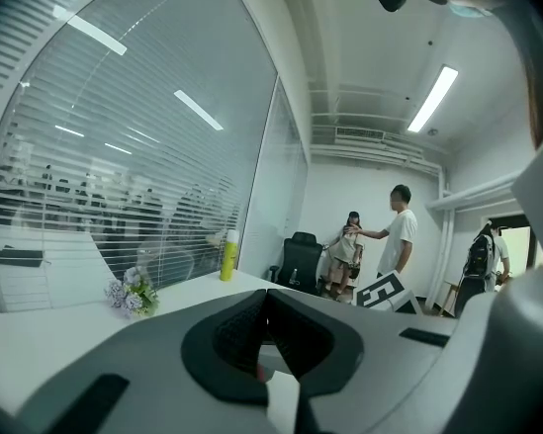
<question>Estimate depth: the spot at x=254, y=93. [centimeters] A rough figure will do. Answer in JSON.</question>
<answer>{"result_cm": 79}</answer>
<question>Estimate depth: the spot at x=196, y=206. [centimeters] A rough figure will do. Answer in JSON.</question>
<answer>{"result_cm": 57}</answer>
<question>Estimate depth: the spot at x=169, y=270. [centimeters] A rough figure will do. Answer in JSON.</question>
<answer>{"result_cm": 47}</answer>
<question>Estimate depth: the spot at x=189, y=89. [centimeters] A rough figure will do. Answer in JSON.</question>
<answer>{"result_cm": 41}</answer>
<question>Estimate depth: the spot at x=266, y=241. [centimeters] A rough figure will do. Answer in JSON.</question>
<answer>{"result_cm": 140}</answer>
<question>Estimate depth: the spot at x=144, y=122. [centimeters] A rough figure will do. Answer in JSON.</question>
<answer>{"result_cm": 31}</answer>
